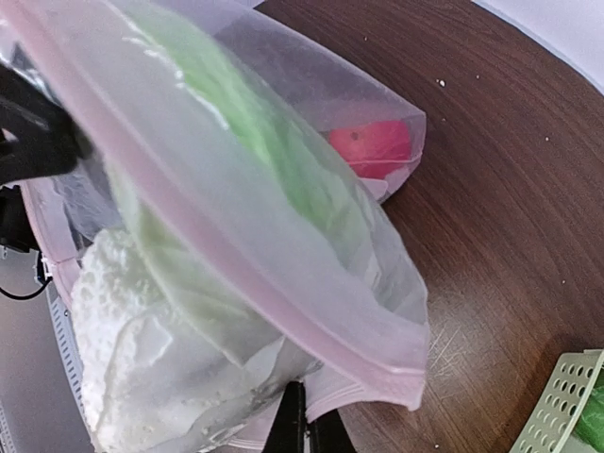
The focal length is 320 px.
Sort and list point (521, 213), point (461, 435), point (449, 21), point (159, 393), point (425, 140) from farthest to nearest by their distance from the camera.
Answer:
point (449, 21) > point (425, 140) > point (521, 213) > point (461, 435) > point (159, 393)

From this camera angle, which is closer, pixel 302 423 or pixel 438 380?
pixel 302 423

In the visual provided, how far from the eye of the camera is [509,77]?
30.7 centimetres

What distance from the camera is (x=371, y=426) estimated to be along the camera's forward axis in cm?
24.5

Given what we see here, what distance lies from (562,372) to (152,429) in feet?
0.97

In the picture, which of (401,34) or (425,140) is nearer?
(425,140)

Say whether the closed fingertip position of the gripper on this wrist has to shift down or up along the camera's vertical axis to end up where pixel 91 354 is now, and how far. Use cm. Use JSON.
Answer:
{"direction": "up", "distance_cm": 2.1}

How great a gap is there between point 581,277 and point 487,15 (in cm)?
37.4

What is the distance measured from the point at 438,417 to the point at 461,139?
0.27 metres

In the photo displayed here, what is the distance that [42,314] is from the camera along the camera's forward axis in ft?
1.32

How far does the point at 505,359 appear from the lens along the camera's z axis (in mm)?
230

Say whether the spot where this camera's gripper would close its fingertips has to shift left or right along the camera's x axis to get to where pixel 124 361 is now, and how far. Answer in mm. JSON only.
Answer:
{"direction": "left", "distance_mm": 46}

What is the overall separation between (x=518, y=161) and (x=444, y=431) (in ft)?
0.89

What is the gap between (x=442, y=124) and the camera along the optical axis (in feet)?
1.03

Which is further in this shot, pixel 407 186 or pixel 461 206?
pixel 407 186

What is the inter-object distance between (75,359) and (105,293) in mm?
445

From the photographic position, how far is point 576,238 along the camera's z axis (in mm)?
238

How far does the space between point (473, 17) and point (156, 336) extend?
20.03 inches

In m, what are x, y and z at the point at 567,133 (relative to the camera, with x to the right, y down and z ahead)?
(0.295, -0.103, 0.268)

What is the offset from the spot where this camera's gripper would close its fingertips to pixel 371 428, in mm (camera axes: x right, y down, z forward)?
(57, 129, 152)

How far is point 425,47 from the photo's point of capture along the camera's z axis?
0.35 meters

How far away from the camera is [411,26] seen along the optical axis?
0.37 m

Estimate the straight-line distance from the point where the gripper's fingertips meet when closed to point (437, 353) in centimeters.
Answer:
20.3

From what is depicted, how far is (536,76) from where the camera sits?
0.975 ft

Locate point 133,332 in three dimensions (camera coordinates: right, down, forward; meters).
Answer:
(-0.041, 0.026, 0.065)

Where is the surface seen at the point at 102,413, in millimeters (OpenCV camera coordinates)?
(-57, 52, 65)

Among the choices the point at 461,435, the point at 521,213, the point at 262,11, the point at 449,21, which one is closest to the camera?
the point at 461,435
